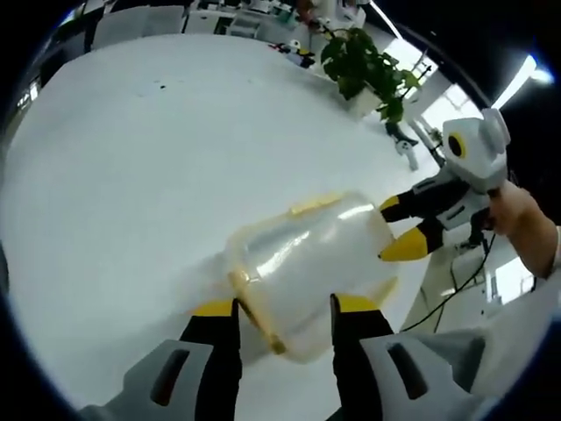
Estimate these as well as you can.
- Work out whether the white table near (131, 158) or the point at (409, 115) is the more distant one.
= point at (409, 115)
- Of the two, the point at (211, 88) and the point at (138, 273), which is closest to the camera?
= point at (138, 273)
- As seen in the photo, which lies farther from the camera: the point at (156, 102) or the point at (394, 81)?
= point at (394, 81)
